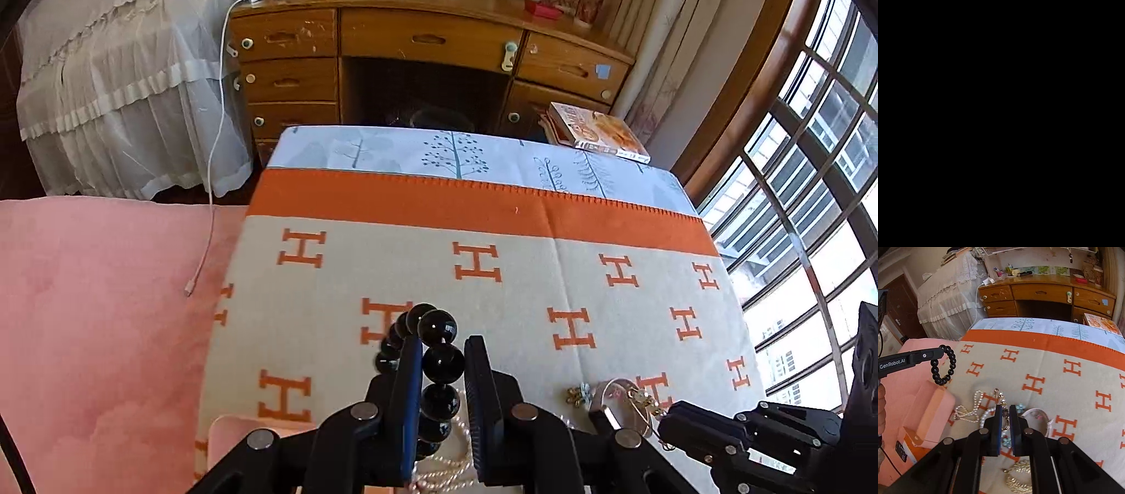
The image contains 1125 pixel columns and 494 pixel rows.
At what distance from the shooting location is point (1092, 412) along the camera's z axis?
17.4 centimetres

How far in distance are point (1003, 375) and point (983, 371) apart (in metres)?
0.064

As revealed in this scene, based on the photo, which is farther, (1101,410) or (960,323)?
(960,323)

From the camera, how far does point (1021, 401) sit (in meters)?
0.240

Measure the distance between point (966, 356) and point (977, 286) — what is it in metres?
1.084

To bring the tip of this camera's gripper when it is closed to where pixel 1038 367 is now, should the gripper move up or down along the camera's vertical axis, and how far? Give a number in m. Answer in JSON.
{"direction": "up", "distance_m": 0.053}

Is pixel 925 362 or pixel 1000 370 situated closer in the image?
pixel 1000 370

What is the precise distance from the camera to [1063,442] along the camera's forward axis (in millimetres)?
60

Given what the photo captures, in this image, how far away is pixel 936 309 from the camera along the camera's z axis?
1.263 meters

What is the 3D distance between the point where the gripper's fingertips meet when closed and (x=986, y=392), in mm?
157

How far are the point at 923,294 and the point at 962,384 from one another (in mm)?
2080

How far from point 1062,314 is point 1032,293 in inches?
12.37

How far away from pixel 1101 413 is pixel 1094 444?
68 millimetres

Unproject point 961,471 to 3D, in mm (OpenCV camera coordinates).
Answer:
(-21, 51, 40)

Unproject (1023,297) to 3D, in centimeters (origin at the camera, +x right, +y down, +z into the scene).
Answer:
(18.3, -62.0, 83.0)

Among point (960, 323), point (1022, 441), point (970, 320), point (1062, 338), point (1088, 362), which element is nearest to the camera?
point (1022, 441)

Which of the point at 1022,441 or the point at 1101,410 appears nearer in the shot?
the point at 1022,441

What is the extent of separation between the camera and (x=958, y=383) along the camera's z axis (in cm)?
32.3

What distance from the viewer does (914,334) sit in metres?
2.373

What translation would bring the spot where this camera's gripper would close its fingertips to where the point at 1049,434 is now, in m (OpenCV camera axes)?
(0.084, 0.073, 0.053)

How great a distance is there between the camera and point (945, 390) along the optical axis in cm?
26.2

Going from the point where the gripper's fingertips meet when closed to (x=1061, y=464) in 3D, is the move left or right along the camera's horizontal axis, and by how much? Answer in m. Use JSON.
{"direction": "right", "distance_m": 0.029}

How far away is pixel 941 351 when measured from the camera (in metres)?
0.176

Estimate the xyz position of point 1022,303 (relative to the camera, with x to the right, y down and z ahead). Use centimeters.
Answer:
(18.6, -62.6, 93.5)

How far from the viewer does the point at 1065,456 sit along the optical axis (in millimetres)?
47

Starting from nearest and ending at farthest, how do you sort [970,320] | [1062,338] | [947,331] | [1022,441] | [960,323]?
[1022,441], [1062,338], [970,320], [960,323], [947,331]

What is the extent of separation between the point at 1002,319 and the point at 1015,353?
239 millimetres
